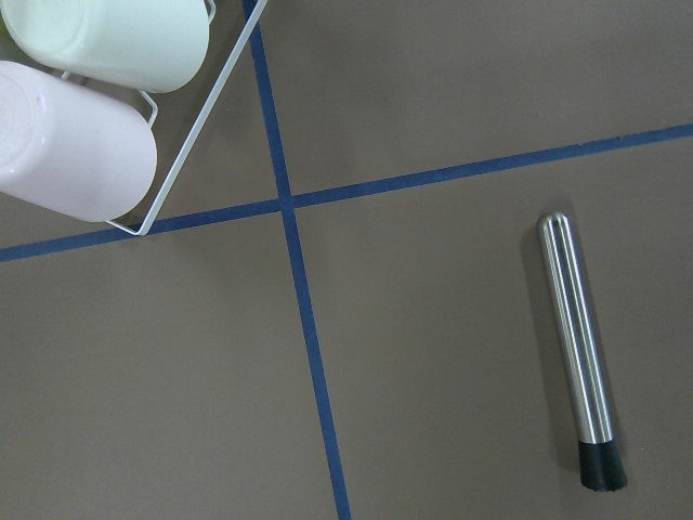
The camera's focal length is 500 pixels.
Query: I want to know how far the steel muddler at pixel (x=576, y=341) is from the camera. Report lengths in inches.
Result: Estimated at 15.1 in.
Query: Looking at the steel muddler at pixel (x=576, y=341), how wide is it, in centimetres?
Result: Probably around 2.9 cm.
